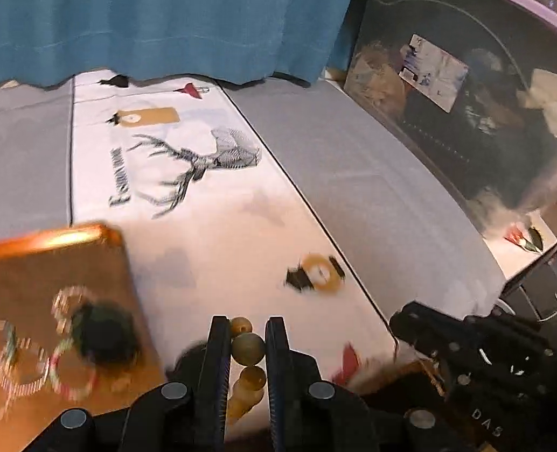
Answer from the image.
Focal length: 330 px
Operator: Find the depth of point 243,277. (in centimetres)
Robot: 36.2 centimetres.
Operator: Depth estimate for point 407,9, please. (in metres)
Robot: 0.567 metres.
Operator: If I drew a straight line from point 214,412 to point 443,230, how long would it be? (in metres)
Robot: 0.551 metres.
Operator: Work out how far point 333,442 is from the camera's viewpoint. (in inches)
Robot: 2.4 inches.
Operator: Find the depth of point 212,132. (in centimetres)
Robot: 54.2 centimetres.
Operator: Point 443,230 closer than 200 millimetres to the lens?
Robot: No.
